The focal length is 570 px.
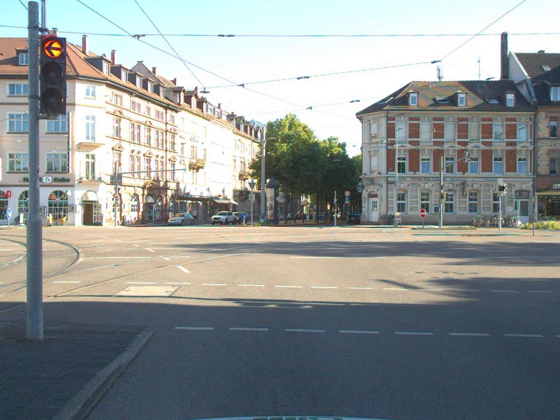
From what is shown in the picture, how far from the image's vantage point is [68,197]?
203 ft

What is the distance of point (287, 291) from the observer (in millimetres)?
10128

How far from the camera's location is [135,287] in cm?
1021

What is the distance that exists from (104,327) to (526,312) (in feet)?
20.2

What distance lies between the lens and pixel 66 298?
881 cm

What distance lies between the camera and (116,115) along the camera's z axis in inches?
2388

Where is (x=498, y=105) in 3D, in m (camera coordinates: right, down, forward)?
(22.54, -10.29, 58.81)

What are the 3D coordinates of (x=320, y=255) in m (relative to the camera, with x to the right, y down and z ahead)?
(1.23, 1.34, 17.43)

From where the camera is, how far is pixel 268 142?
68.8m

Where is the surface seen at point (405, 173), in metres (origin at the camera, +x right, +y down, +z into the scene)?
(12.83, -3.55, 58.19)

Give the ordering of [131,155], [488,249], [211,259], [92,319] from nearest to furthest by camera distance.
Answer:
[92,319] < [211,259] < [488,249] < [131,155]

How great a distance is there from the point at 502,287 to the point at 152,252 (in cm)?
1053

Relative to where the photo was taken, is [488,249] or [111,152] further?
[111,152]

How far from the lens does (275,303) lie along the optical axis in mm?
8751

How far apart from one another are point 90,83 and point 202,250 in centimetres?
4425

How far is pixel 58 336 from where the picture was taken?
248 inches

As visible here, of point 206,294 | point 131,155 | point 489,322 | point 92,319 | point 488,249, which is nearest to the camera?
point 92,319

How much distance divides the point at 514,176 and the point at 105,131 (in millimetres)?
42484

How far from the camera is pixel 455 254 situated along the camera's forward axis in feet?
60.2

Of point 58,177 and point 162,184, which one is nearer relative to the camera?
point 58,177

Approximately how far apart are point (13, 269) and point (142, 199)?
5529 cm

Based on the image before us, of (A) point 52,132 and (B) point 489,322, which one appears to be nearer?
(B) point 489,322

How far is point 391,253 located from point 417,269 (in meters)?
4.48
